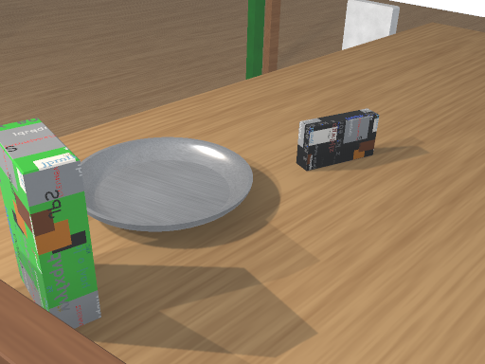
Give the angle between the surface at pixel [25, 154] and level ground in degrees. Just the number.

0

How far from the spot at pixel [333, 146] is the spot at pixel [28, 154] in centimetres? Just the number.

27.7

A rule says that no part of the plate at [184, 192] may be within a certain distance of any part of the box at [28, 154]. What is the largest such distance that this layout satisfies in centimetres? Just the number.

3.3

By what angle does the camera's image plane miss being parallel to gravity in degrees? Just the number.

29

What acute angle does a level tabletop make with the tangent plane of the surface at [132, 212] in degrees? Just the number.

0

